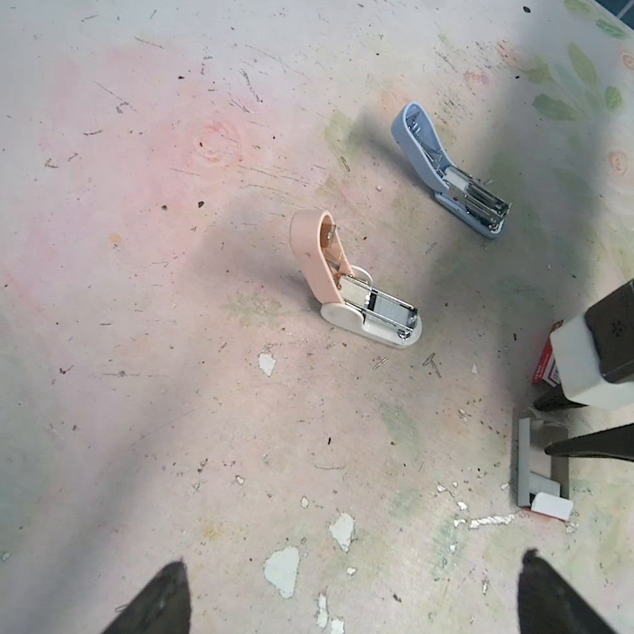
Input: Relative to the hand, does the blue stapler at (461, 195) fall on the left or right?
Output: Right, judging by the image.
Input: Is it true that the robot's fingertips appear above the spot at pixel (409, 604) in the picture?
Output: Yes.
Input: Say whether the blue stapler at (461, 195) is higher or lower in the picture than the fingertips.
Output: In the picture, the blue stapler at (461, 195) appears higher than the fingertips.
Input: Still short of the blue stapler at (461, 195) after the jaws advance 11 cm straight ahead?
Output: Yes
